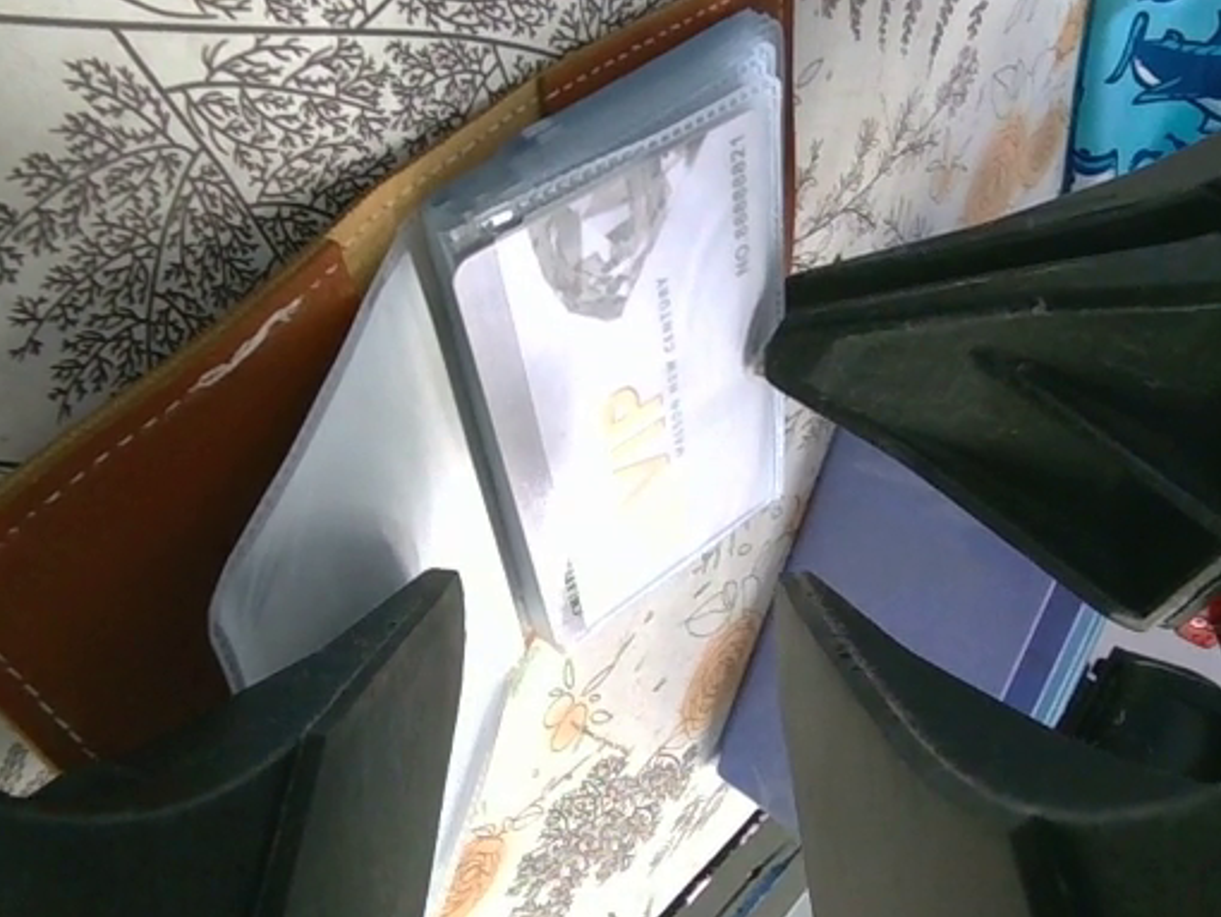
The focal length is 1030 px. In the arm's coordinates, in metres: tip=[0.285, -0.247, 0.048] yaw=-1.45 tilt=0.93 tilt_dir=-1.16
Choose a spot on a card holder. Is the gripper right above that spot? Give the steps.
Card holder: at (58, 587)
Spot straight below the gripper: (500, 511)
Offset right in the image ≈ -0.062 m
Offset up in the image ≈ 0.031 m (measured parallel to the ground, though from here the point appears below the landing spot)
Image right, in the arm's axes = (cos(yaw), sin(yaw)) = (cos(-1.45), sin(-1.45)) = (0.121, -0.993)
Image up, in the arm's axes = (-sin(yaw), cos(yaw)) = (0.993, 0.121)
Move = offset right × image right + offset up × image up = -0.062 × (0.121, -0.993) + 0.031 × (0.993, 0.121) = (0.023, 0.065) m
Target = tip + move = (0.285, -0.247) + (0.023, 0.065) = (0.308, -0.182) m
Length of the move = √(0.023² + 0.065²) = 0.069 m
Lined up (within 0.02 m)? 0.069 ≥ 0.02, so no
